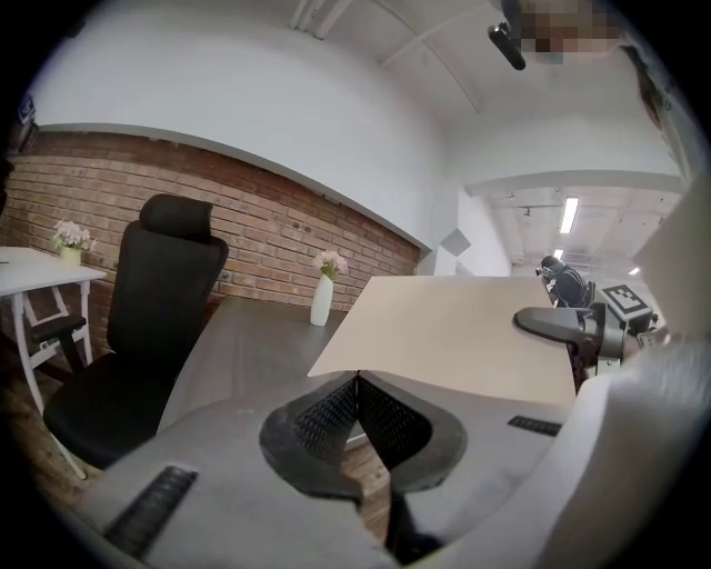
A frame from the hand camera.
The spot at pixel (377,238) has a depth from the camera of 122.7 centimeters.
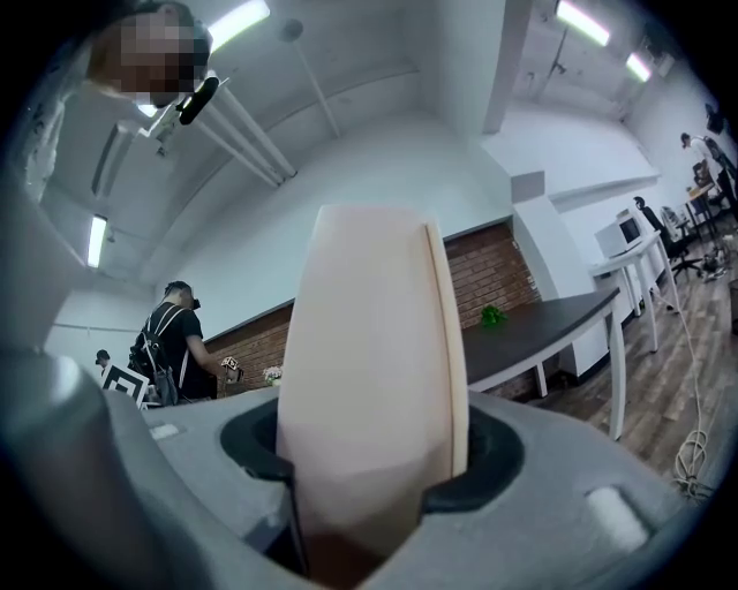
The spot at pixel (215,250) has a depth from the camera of 172.0 centimeters.
